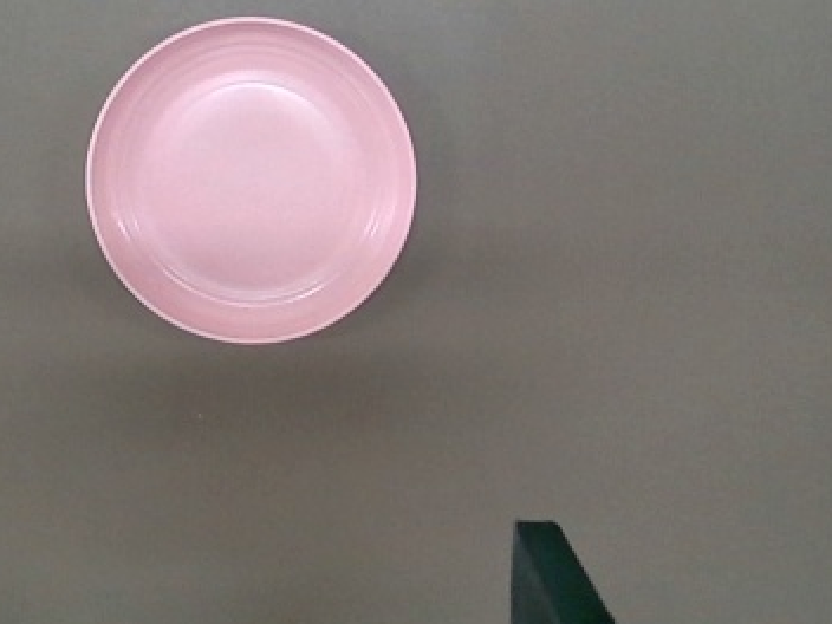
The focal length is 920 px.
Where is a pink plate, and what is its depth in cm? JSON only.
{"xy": [251, 169], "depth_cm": 57.5}
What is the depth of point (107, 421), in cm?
60.2
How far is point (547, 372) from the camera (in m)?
0.601
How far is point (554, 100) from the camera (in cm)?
57.4
